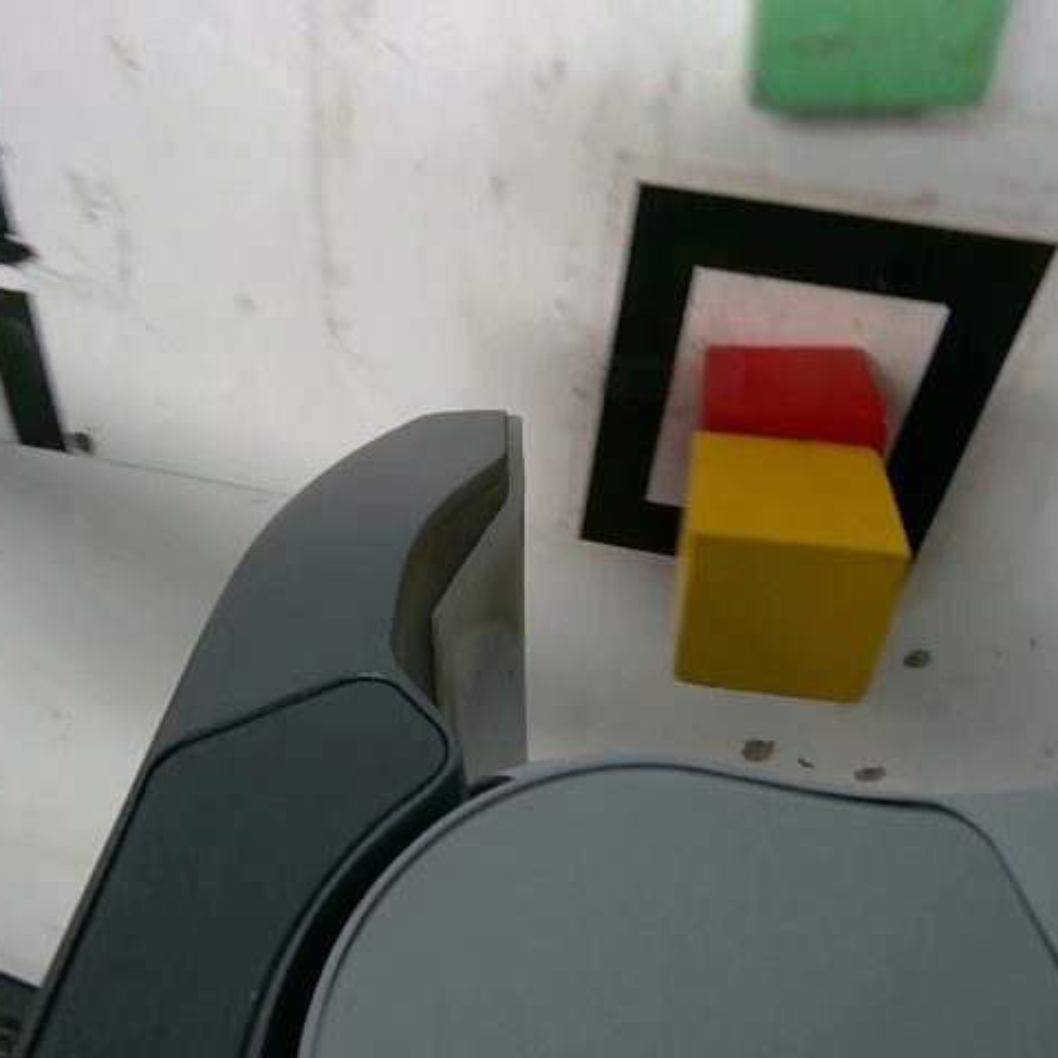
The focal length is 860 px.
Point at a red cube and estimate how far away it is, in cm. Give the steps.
Position in the image: (796, 400)
Edge pixels: (703, 378), (887, 403)
Size in the image = sqrt((887 - 703)**2 + (403 - 378)**2) = 186 px
Real size ~ 4.1 cm
Distance = focal length * real size / size in the image = 860 * 4.1 / 186 = 19.0 cm
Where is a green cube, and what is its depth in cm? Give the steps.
Position in the image: (873, 51)
Edge pixels: (750, 58), (997, 58)
Size in the image = 997 - 750 = 247 px
Real size ~ 4.1 cm
Distance = focal length * real size / size in the image = 860 * 4.1 / 247 = 14.3 cm
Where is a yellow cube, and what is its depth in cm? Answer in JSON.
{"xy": [787, 563], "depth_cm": 16.2}
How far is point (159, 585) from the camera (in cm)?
31.3
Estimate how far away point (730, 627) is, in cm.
17.2
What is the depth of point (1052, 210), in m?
0.189
